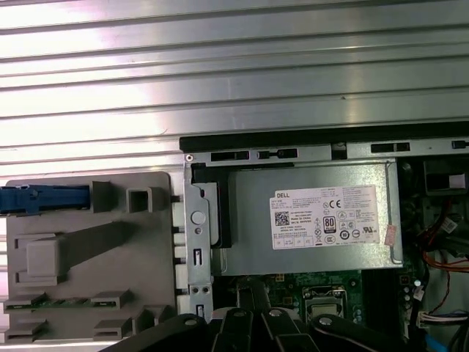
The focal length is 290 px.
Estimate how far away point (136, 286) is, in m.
0.365
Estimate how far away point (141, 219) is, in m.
0.369
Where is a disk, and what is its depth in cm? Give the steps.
Location: (44, 199)
Edge pixels: (45, 185), (45, 210)
Span in pixels = 210 - 185 = 25 px
True span ≈ 2.4 cm
Distance from the camera = focal length × true span / span in pixels = 290 × 2.4 / 25 = 27.8 cm
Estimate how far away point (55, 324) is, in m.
0.367
